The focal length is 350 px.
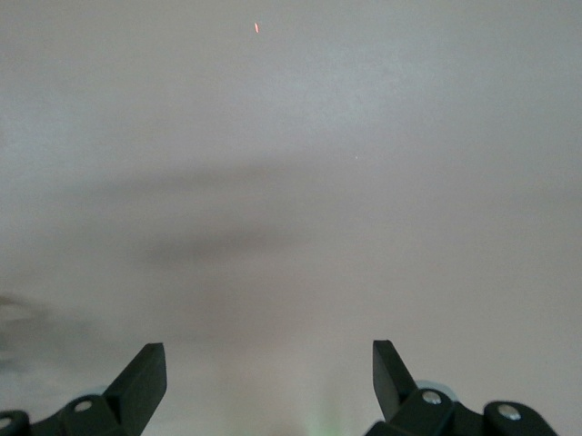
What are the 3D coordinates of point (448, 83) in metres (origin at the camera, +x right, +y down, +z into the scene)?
(0.225, -0.198, 0.506)

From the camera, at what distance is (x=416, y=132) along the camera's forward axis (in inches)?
20.60

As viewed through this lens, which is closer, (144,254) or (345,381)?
(144,254)

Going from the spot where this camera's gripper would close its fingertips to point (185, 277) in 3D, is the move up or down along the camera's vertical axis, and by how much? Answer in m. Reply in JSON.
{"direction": "down", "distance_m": 0.036}

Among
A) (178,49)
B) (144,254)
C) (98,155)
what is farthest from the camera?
(144,254)

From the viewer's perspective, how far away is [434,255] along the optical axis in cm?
57.5

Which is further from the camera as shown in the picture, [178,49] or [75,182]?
[75,182]

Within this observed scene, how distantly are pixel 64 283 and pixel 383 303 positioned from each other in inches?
21.15

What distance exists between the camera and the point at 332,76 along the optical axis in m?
0.503

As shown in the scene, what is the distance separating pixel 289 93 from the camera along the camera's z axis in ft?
1.667

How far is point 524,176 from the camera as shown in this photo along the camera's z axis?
1.778 ft

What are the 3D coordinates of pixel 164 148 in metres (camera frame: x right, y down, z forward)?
(-0.194, -0.107, 0.527)

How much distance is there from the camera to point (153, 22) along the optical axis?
482 millimetres

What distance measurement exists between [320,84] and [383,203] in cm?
20.3

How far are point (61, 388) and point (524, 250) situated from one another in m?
0.845

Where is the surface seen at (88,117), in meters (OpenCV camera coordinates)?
(-0.302, -0.150, 0.514)

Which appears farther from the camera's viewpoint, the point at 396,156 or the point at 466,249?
the point at 466,249

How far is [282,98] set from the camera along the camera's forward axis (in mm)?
510

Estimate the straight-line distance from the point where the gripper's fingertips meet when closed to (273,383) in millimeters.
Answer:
531

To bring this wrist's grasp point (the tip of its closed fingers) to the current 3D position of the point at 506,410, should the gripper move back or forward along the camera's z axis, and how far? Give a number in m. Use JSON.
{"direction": "back", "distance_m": 0.068}

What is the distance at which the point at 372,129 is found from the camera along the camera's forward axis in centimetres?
52.2

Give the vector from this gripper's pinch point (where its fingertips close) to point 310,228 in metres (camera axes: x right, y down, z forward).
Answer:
(0.038, -0.045, 0.397)

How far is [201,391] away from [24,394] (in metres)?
0.324

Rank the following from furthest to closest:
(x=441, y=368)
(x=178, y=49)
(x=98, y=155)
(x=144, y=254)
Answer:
(x=441, y=368) > (x=144, y=254) > (x=98, y=155) > (x=178, y=49)

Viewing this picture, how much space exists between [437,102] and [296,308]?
1.288 feet

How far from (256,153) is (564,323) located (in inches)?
23.79

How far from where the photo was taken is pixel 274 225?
1.835 ft
